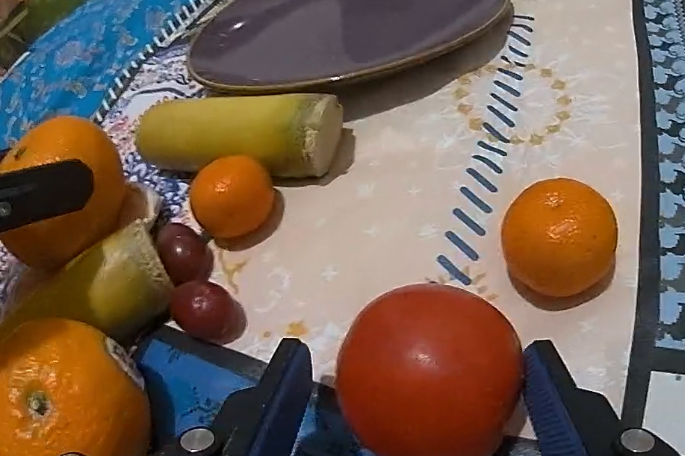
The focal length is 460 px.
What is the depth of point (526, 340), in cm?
13.8
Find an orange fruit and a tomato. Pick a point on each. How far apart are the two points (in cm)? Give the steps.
Orange fruit: pixel (561, 228), depth: about 13.1 cm
Tomato: pixel (428, 369), depth: about 9.7 cm
Gap across the image: about 5.1 cm
Depth gap = 13.1 - 9.7 = 3.4 cm
Total distance = sqrt(gap across the image^2 + depth gap^2) = sqrt(5.1^2 + 3.4^2) = 6.1 cm
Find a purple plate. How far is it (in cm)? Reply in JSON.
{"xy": [349, 19], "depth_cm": 26.8}
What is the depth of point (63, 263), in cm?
14.5
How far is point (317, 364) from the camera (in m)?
0.14
